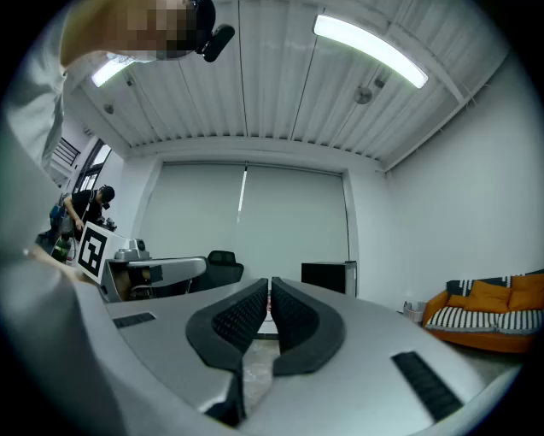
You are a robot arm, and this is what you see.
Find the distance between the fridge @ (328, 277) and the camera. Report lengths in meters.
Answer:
0.93
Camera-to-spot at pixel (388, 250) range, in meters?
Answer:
1.68
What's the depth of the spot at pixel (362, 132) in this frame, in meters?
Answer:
1.59
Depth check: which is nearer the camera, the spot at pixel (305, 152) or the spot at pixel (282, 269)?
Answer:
spot at pixel (282, 269)
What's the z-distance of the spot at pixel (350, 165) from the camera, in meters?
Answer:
2.05
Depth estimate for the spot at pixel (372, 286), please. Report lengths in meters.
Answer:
1.50
